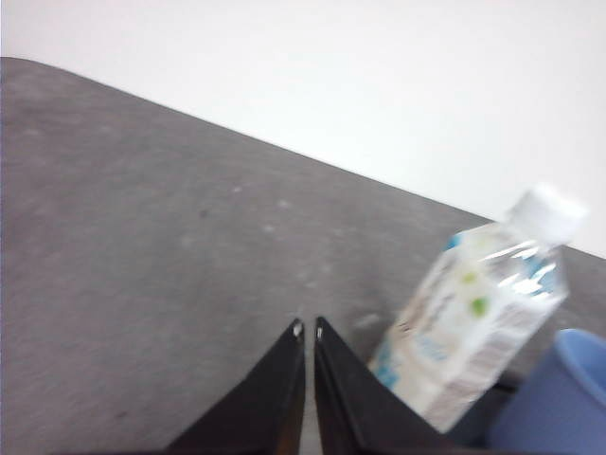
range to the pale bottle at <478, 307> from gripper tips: 13.5 centimeters
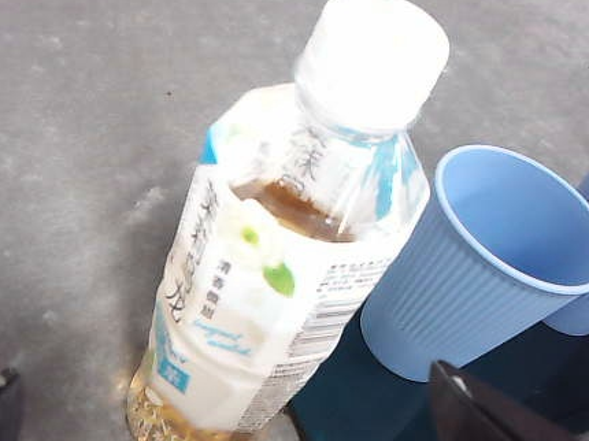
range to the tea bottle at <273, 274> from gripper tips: 4.4 centimeters
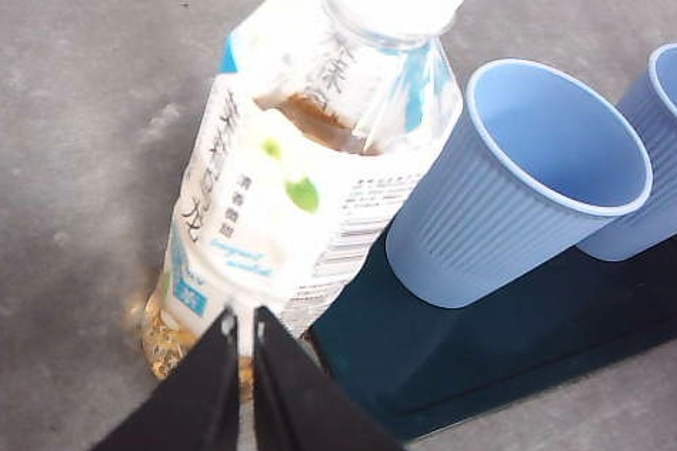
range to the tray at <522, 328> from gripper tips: 26.1 centimeters
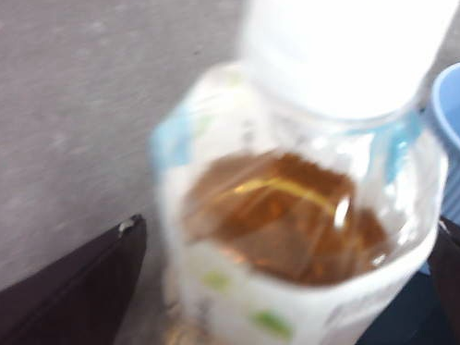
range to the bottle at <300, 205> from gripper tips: 4.7 centimeters
